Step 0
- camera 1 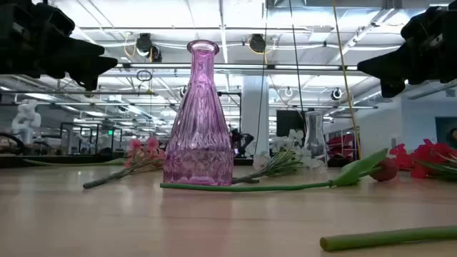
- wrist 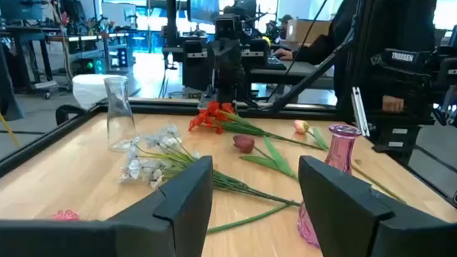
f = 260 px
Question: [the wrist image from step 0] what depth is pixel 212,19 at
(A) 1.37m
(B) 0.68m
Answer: A

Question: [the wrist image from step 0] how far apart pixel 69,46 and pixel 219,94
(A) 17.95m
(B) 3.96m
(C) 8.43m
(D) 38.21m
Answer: B

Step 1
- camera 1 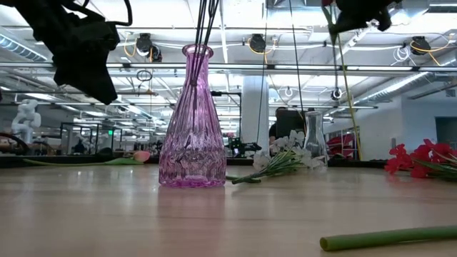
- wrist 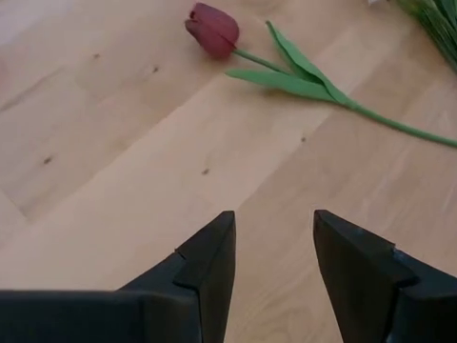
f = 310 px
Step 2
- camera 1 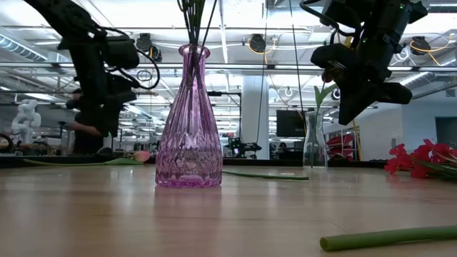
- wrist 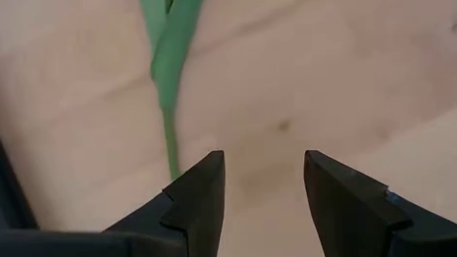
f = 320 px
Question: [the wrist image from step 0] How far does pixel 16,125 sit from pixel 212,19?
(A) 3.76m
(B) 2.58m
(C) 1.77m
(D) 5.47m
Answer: B

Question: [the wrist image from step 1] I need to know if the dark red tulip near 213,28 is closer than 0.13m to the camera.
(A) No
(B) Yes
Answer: A

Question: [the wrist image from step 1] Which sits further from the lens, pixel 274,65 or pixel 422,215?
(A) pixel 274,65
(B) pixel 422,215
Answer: A

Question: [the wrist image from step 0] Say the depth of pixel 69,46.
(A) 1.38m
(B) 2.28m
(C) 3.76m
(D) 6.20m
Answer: C

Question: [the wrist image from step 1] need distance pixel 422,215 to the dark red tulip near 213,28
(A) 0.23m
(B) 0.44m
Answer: A

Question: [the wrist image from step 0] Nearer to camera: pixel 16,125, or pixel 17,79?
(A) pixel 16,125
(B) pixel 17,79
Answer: A

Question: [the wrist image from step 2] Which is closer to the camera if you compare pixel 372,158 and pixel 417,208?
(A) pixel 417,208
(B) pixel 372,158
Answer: A

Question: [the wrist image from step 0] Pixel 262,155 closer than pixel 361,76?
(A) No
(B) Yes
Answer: B

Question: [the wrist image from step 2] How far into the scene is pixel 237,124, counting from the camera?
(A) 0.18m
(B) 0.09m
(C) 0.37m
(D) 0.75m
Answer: A

